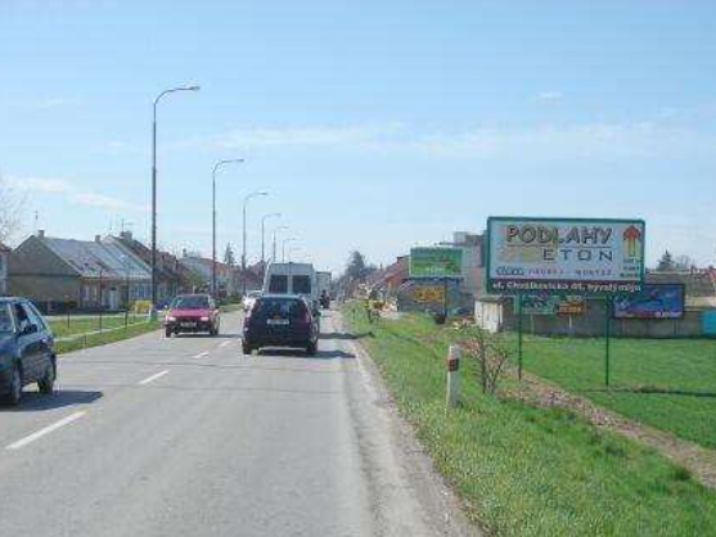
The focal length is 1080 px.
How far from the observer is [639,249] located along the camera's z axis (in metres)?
28.1

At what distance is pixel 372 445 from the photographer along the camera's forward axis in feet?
39.4

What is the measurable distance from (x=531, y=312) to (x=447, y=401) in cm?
4593

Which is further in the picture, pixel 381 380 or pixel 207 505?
pixel 381 380

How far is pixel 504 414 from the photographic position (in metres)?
15.3

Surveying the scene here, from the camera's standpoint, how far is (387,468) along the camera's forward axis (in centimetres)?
1051

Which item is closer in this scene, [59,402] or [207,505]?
[207,505]

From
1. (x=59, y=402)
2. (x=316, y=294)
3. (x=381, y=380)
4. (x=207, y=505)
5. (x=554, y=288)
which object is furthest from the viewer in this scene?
(x=316, y=294)

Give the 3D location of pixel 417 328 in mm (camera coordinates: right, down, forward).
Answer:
(3170, 3204, 58035)

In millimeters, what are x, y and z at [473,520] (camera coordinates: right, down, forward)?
(855, 1867, 8000)

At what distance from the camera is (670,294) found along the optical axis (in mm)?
63111

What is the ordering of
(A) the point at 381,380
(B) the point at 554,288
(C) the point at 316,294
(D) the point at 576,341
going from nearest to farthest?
(A) the point at 381,380, (B) the point at 554,288, (C) the point at 316,294, (D) the point at 576,341

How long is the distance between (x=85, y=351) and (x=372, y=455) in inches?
808

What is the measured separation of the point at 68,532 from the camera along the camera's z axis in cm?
745

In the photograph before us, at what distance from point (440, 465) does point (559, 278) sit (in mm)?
18577

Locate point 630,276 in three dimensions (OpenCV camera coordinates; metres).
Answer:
(7.10, 0.22, 28.17)

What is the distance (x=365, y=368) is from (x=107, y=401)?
9.43 meters

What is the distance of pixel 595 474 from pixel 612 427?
820 cm

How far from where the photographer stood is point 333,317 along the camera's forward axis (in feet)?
248

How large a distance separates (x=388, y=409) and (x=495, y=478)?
6.65 metres

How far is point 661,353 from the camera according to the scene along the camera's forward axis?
152 feet

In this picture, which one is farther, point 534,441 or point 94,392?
point 94,392

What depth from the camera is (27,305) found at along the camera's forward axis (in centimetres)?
1744
